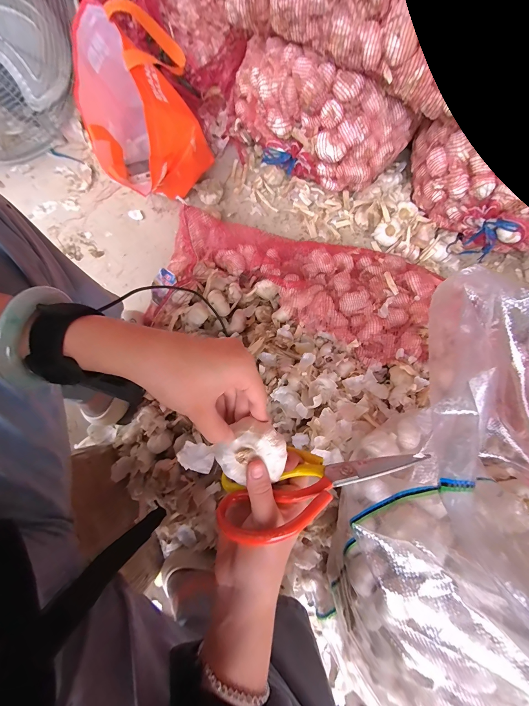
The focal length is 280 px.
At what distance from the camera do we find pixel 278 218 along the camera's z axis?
0.70 meters

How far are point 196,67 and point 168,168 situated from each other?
24.1 cm

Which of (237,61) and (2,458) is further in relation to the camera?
(237,61)

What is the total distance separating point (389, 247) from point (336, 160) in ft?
0.76

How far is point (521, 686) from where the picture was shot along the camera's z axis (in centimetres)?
25.0

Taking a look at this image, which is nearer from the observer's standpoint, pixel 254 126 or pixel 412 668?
pixel 412 668

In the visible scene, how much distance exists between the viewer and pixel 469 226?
0.60m

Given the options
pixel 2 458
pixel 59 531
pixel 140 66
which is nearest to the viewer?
pixel 2 458

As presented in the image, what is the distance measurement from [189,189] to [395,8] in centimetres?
47.8

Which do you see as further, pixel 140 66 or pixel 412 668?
pixel 140 66

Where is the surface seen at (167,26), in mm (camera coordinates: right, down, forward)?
(-217, -731, 623)

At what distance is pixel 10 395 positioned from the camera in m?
0.28

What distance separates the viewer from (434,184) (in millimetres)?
572

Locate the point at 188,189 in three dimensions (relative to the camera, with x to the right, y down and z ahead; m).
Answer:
(-0.186, -0.401, 0.684)

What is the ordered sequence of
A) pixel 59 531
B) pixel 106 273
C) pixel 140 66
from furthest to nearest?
1. pixel 106 273
2. pixel 140 66
3. pixel 59 531

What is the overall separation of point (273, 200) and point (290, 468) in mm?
661

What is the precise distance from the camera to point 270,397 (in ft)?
1.71

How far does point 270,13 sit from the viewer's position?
448 mm

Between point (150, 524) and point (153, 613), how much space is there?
0.13m

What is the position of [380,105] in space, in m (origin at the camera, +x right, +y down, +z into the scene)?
(0.213, -0.454, 0.511)

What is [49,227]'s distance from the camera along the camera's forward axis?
70.4cm

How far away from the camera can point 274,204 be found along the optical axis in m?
0.70

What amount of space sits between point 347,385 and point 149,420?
39.2 centimetres
